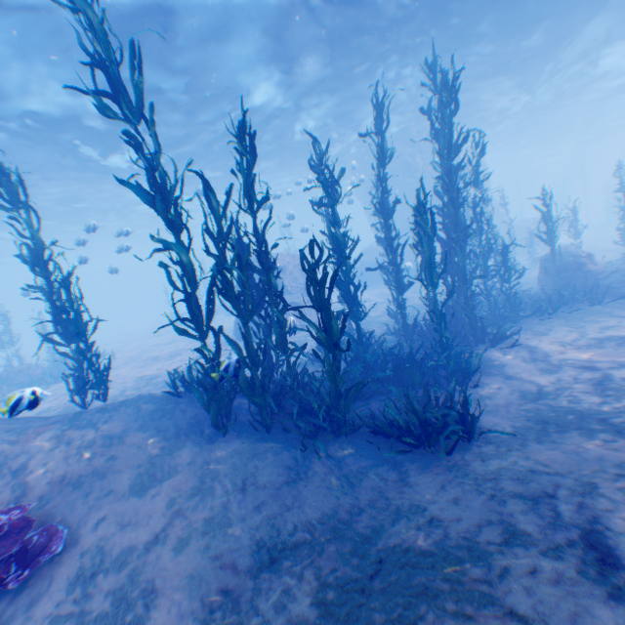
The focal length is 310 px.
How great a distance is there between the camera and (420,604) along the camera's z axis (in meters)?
2.56

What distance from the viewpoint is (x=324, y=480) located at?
4879mm

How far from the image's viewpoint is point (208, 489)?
4.85 metres

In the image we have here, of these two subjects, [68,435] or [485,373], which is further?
[485,373]

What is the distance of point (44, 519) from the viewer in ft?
15.4

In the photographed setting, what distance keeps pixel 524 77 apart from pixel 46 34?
27.1 m

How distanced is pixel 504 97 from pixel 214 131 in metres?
22.3

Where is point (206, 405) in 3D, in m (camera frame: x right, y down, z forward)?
(-1.94, 1.71, 5.73)

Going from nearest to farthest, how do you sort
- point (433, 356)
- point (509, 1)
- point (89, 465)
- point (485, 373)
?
1. point (89, 465)
2. point (485, 373)
3. point (433, 356)
4. point (509, 1)

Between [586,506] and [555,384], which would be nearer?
[586,506]

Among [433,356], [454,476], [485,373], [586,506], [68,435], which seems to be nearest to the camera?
[586,506]

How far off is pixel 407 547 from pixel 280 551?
5.13ft

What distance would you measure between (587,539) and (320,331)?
12.5 feet

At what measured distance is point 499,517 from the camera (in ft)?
10.6

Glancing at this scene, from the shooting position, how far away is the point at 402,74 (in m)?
17.9

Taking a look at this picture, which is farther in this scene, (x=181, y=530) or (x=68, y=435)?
(x=68, y=435)

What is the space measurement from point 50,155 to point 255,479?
915 inches

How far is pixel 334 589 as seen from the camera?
10.1 ft

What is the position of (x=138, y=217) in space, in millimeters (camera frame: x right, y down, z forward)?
(-20500, -11197, 36750)

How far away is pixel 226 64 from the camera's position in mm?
13945

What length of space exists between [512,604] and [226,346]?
1574 centimetres

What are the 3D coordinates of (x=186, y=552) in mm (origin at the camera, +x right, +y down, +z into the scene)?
(-1618, 3067, 3998)

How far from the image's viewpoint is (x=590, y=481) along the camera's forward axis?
10.8 feet
